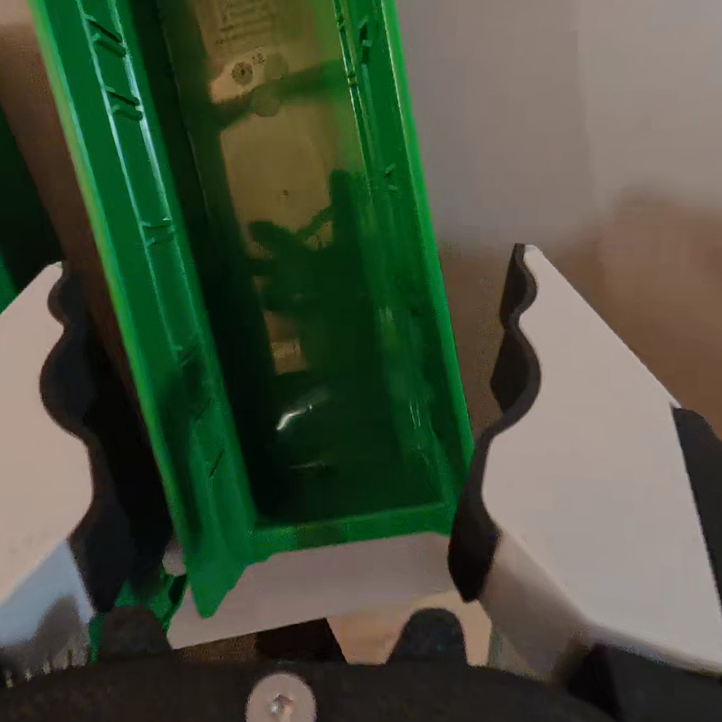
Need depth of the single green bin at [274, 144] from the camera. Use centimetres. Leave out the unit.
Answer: 25.9
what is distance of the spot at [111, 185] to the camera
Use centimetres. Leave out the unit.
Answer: 17.4
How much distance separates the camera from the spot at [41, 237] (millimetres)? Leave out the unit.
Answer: 251
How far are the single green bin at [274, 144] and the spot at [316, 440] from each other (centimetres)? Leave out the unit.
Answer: 14.6
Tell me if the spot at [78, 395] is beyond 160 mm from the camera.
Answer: no
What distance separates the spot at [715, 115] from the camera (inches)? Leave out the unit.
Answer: 10.3
